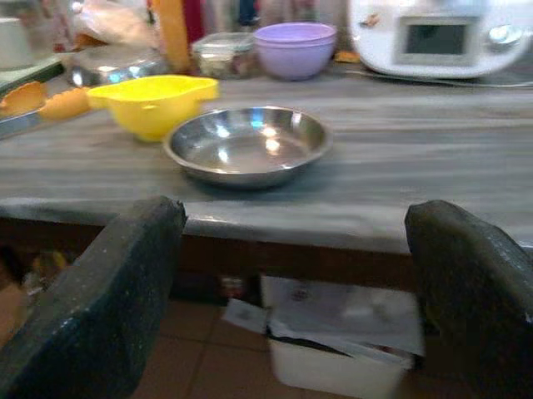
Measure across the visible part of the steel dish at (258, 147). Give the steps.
Physical span ≈ 15.4 cm
Opposite edges: (168, 154), (331, 142)
Apparent span = √((331 - 168)² + (154 - 142)²) = 163 px
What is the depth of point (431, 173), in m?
0.335
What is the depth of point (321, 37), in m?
0.559
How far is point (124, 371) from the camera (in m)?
0.065
